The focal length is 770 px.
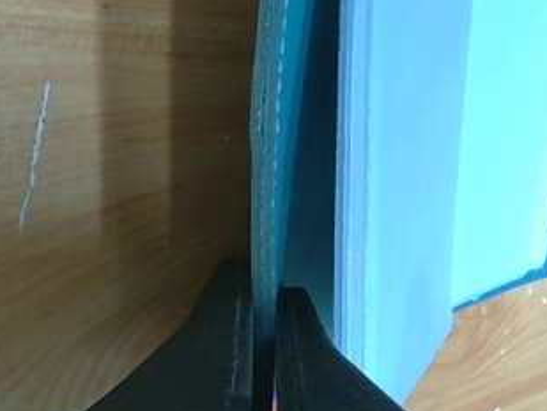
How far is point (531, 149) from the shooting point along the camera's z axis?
8.12 inches

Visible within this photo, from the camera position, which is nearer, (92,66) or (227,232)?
(92,66)

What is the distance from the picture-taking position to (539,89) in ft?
0.661

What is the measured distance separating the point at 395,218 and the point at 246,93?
1.42 inches

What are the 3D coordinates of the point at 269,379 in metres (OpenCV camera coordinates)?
(-0.001, 0.026, 0.116)

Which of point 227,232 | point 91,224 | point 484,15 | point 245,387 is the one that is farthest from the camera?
point 484,15

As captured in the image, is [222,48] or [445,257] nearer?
[222,48]

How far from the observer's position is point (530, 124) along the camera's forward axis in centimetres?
20.3

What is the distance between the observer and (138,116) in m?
0.127

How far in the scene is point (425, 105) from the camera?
13.7cm

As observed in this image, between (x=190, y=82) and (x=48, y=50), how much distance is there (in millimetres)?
27

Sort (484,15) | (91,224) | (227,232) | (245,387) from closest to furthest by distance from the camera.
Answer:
1. (245,387)
2. (91,224)
3. (227,232)
4. (484,15)

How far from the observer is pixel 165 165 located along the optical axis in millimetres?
133

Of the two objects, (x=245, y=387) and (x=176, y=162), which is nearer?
(x=245, y=387)

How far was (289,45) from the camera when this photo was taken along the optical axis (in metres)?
0.109

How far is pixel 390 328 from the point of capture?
0.142 metres

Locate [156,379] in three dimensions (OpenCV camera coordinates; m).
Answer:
(-0.014, 0.021, 0.091)

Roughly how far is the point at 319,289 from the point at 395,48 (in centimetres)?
4.2

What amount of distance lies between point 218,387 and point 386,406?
0.066ft

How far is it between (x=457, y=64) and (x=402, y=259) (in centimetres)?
3.9

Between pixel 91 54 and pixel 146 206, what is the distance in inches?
1.13

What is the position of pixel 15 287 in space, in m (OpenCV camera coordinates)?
(-0.040, 0.013, 0.119)

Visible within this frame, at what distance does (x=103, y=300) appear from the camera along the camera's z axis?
0.132m
